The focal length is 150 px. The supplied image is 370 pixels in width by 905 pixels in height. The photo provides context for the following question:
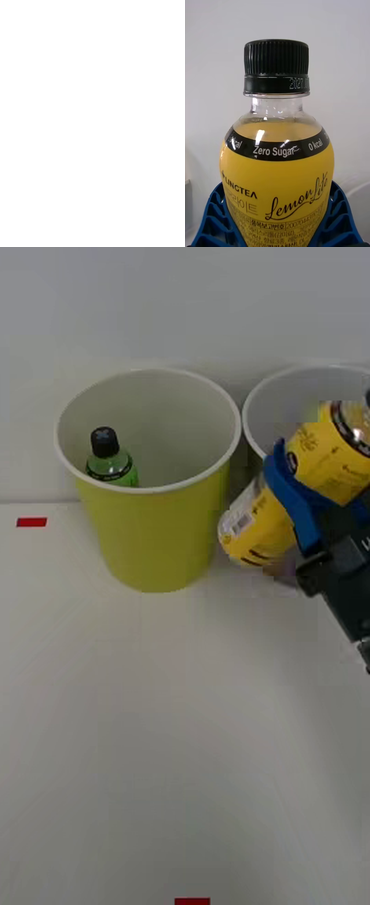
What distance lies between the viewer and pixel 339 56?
29.0 cm

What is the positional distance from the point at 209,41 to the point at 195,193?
0.70m

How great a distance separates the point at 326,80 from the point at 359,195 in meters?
0.23

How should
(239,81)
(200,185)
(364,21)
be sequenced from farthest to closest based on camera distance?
1. (200,185)
2. (239,81)
3. (364,21)

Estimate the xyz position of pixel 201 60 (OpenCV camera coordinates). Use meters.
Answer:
(-0.260, -0.219, 0.518)

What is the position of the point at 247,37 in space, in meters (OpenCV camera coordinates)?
(-0.078, -0.230, 0.398)

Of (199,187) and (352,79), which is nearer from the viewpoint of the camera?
(352,79)

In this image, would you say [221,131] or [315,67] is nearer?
[315,67]

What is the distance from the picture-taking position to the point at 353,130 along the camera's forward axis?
11.92 inches

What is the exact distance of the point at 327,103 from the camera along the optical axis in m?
0.32

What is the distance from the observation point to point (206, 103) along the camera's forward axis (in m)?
0.55

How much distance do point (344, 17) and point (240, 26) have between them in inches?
10.55

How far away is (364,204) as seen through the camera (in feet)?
0.88

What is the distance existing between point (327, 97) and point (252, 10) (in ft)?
0.95

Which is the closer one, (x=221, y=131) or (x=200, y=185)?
(x=221, y=131)

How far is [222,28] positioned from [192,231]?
36.83 inches

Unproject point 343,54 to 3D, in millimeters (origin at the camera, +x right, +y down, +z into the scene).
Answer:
(127, -132, 285)

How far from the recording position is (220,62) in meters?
0.47

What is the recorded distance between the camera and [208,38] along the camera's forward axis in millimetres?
483

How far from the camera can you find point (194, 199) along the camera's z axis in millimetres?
786

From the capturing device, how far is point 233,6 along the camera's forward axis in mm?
406

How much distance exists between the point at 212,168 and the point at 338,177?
0.50 m

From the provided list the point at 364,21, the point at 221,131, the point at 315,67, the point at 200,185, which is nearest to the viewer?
the point at 364,21
